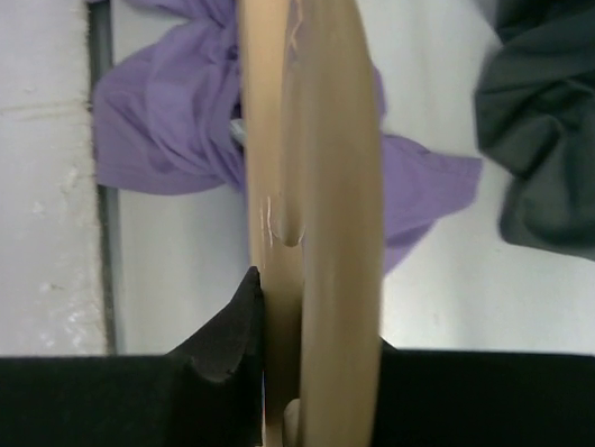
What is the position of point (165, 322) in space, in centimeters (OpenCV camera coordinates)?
(-11.5, 8.7, 38.5)

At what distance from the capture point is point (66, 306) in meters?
0.379

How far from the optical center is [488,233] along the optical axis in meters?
0.388

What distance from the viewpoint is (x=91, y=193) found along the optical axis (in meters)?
0.383

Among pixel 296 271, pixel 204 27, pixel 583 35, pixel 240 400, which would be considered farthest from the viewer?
pixel 204 27

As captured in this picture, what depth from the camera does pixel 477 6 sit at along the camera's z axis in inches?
15.65

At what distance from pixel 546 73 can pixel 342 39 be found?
0.366 meters

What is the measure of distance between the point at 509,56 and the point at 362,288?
0.382 metres

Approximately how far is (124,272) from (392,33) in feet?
1.057

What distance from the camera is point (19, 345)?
378 mm

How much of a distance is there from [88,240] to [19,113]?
0.431 ft

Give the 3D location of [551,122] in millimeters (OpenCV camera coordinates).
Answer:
(204, -81, 353)

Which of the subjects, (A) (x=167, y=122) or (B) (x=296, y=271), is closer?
(B) (x=296, y=271)

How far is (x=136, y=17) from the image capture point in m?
0.396

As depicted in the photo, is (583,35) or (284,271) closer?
(284,271)

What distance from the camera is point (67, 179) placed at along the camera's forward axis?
0.383 metres

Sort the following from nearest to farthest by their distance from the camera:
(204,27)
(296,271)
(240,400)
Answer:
1. (240,400)
2. (296,271)
3. (204,27)

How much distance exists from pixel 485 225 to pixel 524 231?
31mm

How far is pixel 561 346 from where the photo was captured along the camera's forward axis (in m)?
0.384

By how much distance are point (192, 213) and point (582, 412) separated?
37.5 centimetres

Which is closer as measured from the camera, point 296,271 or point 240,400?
point 240,400

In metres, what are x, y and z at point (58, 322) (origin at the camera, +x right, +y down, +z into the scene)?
(-0.207, 0.086, 0.378)

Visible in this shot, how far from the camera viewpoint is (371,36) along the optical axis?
0.396m
